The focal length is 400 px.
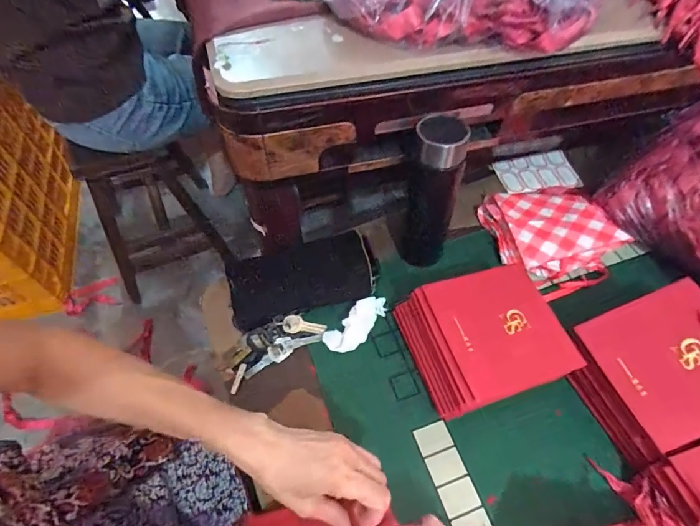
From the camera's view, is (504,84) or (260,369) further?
(260,369)

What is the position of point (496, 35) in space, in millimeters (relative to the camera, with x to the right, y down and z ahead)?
(147, -229, 401)

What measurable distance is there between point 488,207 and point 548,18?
27.4 centimetres

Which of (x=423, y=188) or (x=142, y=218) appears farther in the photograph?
(x=142, y=218)

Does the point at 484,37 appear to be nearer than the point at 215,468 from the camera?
Yes

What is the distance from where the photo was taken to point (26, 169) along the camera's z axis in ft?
3.303

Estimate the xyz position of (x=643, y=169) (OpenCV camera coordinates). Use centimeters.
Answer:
(40.9, -13.0, 55.6)

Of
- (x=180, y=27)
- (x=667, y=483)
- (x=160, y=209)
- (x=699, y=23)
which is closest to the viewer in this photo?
(x=667, y=483)

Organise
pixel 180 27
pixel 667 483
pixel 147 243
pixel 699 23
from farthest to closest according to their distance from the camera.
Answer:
pixel 147 243 → pixel 180 27 → pixel 699 23 → pixel 667 483

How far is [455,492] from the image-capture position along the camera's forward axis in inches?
16.94

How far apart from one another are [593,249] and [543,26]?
296mm

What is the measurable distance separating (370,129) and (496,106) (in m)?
0.156

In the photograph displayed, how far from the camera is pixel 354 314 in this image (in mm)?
507

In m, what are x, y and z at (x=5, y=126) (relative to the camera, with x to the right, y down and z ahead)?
(-0.746, -0.295, 0.866)

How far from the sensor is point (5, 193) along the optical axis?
932 mm

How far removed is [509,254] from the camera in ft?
1.886

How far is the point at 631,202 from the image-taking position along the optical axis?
0.561 meters

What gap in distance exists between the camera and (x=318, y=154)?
0.456 m

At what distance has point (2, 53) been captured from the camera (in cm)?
68.0

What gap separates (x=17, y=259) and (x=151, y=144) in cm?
50.1

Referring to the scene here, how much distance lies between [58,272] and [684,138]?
1361mm

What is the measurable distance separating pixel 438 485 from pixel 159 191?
1.161 metres

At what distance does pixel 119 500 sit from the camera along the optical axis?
418 millimetres
